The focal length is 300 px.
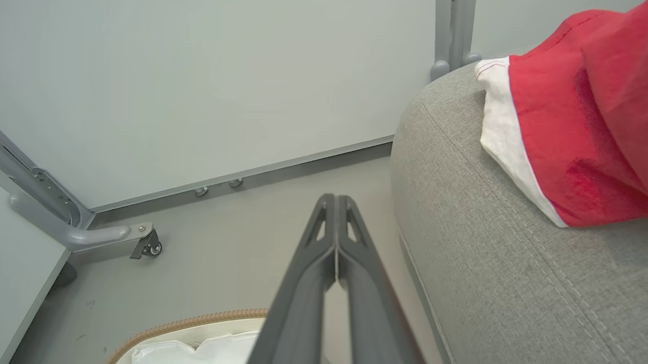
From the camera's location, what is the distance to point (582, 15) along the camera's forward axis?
0.216 m

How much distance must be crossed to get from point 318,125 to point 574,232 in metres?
0.556

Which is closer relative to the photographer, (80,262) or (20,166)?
(20,166)

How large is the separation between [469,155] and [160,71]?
0.575 meters

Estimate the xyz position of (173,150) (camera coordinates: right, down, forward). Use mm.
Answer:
(-354, -73, 686)

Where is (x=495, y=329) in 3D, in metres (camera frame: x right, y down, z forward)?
(0.125, 0.107, 0.210)

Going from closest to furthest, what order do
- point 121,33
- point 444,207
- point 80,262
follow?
1. point 444,207
2. point 121,33
3. point 80,262

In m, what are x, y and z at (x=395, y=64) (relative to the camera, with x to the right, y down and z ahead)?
(0.150, -0.245, 0.605)

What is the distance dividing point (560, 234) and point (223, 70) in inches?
23.03

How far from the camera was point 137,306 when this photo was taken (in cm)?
61.7

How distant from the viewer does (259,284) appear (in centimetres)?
59.3

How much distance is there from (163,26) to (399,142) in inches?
18.39

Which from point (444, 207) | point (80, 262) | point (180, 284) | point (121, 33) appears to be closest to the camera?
point (444, 207)

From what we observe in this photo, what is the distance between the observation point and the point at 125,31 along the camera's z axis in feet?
1.675

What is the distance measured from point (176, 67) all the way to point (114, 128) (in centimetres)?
21.2

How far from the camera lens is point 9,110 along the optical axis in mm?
574

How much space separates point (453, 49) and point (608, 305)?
570mm

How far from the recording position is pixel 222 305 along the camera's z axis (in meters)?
0.576

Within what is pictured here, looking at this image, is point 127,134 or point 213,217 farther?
point 213,217

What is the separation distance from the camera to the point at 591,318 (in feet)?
0.515

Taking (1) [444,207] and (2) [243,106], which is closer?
(1) [444,207]

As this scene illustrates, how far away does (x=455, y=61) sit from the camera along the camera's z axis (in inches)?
24.09

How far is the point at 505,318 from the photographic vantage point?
202 mm
